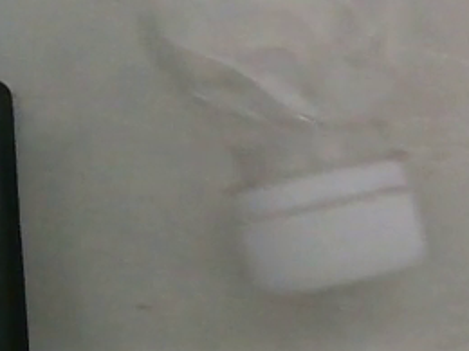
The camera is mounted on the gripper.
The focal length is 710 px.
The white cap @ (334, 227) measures 1.8 centimetres across.
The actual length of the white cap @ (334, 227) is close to 3.0 centimetres.
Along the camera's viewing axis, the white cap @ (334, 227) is 11.3 centimetres out.
